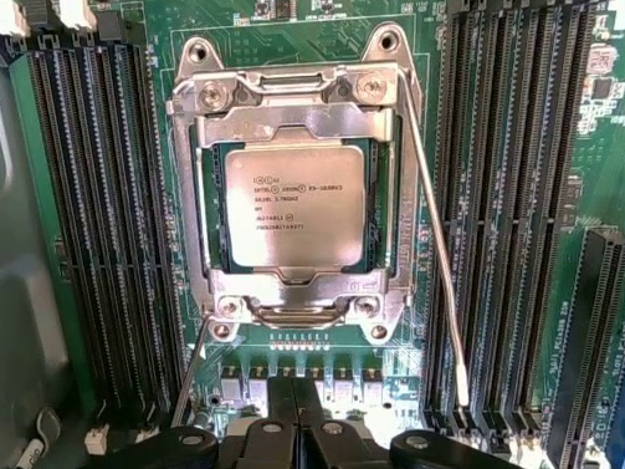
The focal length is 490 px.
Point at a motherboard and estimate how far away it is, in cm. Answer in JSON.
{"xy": [266, 3], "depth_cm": 14.3}
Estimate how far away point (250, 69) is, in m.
0.15
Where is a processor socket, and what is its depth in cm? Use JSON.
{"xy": [285, 121], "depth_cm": 14.7}
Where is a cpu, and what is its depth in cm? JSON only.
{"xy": [293, 207], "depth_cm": 15.5}
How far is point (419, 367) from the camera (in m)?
0.18
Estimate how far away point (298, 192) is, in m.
0.15
